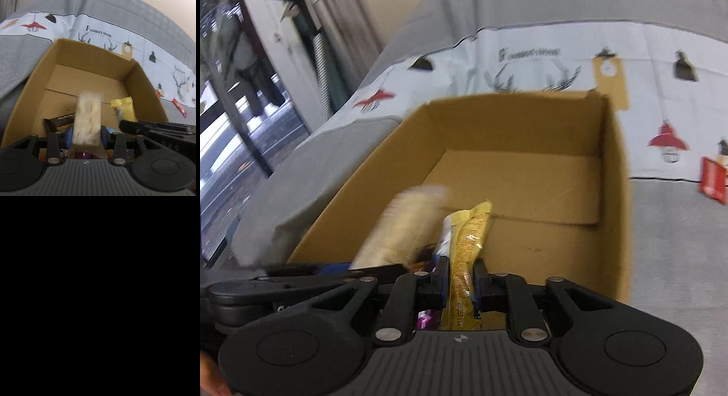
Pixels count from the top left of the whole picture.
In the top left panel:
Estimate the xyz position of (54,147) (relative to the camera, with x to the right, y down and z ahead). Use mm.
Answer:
(-31, 36, 71)

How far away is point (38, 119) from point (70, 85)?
0.482ft

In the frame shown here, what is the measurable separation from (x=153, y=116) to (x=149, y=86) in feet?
0.29

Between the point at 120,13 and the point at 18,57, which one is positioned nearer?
the point at 18,57

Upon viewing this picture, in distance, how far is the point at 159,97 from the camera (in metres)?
0.53

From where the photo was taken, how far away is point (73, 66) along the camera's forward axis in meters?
0.38

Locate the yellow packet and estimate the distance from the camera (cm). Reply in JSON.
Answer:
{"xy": [123, 108], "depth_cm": 19.3}

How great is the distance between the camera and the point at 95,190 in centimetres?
3.8

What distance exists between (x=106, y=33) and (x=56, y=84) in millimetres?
352

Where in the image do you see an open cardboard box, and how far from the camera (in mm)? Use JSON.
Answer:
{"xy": [87, 59], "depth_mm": 363}

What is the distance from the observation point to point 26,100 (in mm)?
144

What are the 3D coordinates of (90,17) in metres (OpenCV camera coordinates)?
(-0.025, -0.384, 0.431)

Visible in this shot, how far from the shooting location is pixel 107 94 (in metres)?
0.36

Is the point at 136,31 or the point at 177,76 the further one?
the point at 177,76

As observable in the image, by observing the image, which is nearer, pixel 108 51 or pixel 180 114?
pixel 108 51

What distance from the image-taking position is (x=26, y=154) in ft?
0.18

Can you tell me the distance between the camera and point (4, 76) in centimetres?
11.0

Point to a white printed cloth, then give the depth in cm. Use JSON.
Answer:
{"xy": [105, 33], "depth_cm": 46.5}

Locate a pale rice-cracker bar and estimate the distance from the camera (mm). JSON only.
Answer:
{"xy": [88, 119], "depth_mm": 143}

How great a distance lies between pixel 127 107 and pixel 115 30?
0.45 m

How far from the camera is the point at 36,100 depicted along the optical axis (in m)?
0.20
